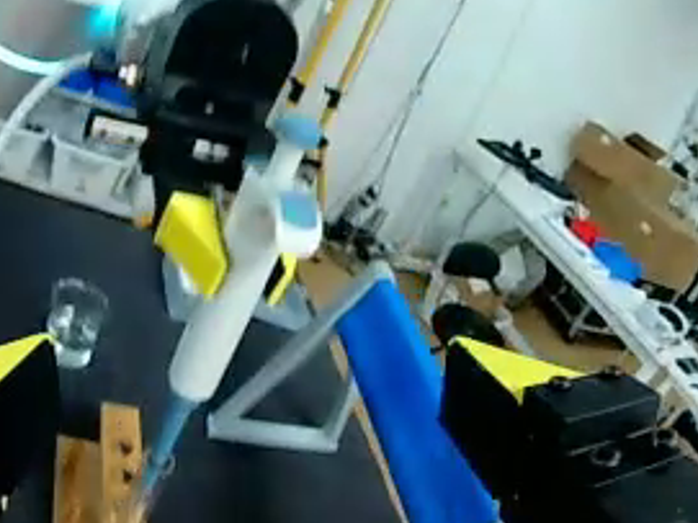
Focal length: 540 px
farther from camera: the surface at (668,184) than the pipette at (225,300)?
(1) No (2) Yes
2
